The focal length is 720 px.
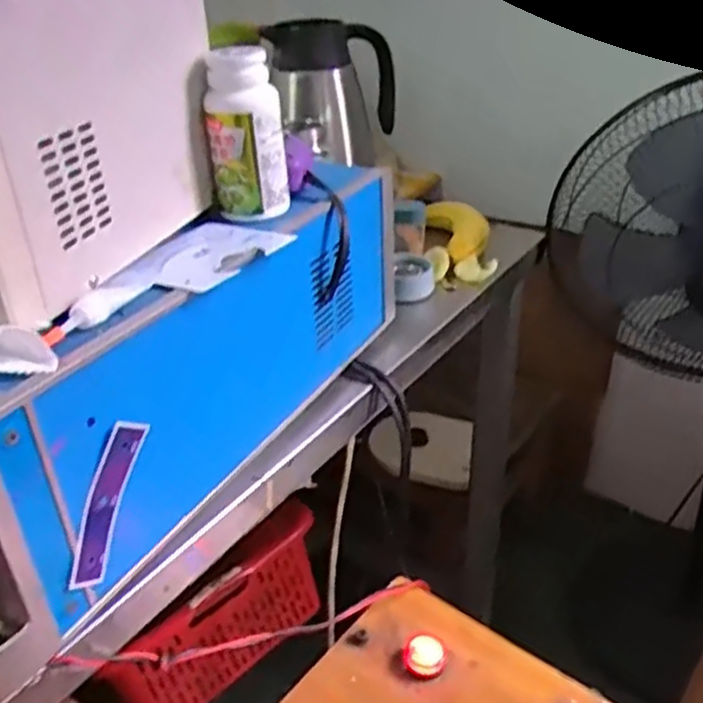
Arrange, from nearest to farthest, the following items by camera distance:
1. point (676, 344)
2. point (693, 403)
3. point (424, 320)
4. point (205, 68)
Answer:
point (205, 68) → point (424, 320) → point (676, 344) → point (693, 403)

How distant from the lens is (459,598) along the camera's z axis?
1185 millimetres

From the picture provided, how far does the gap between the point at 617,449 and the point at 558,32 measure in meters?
0.80

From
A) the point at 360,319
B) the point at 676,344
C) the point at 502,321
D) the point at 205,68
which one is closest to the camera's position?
the point at 205,68

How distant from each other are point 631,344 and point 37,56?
89.0 cm

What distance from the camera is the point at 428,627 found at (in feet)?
1.72

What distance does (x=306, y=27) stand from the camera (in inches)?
30.87

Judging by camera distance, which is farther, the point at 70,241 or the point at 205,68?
the point at 205,68

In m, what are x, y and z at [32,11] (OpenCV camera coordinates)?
(-0.148, -0.158, 0.335)

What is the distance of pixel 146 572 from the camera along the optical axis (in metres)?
0.42

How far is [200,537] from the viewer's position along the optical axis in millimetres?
456

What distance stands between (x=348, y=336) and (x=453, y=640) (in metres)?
0.24

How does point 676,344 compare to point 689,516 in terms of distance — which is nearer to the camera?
point 676,344

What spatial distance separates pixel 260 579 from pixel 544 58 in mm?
1036

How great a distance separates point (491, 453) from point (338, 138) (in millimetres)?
508

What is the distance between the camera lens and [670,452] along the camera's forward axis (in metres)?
1.38

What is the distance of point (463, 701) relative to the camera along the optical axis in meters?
0.48

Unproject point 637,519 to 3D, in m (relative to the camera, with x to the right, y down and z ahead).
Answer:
(0.588, 0.346, 1.485)

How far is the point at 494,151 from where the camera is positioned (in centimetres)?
143.1

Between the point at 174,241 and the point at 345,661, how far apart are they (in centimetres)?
30.9

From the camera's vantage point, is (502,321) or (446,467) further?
(446,467)

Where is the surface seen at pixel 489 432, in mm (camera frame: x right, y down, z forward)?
(195, 115, 1019)

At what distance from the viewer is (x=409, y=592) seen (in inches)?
21.55
